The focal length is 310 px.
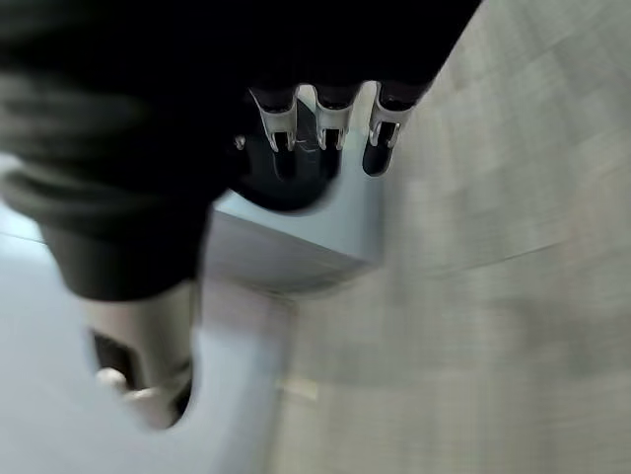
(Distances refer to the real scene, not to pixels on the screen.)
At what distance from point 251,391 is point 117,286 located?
1.14m

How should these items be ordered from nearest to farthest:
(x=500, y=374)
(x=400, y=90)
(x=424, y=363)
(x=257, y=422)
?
(x=400, y=90) → (x=500, y=374) → (x=424, y=363) → (x=257, y=422)

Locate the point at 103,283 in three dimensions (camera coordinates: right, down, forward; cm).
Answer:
(-6.1, 1.0, 9.7)

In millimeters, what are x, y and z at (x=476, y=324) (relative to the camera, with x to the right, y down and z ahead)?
(359, 148, 627)

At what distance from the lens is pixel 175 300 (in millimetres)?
143

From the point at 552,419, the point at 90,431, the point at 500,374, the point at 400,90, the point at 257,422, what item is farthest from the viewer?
the point at 257,422

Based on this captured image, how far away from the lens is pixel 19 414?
0.83 metres

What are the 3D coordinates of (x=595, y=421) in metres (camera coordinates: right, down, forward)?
(0.442, 0.254, 0.453)

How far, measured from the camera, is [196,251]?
0.13 meters

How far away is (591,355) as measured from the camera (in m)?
0.48

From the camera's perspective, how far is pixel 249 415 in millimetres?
1115

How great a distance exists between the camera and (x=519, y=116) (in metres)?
0.68

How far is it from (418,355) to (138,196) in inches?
29.59

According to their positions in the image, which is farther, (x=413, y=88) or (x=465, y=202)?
(x=465, y=202)

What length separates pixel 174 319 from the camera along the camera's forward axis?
0.493 ft

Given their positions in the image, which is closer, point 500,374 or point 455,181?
point 500,374

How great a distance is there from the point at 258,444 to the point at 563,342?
92.7 cm

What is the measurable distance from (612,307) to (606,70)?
1.448 ft

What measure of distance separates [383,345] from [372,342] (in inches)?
1.39

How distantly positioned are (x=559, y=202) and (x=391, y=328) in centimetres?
43.2

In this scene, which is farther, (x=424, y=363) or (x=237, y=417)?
(x=237, y=417)

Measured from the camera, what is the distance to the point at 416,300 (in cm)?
75.0

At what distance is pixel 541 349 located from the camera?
20.98 inches
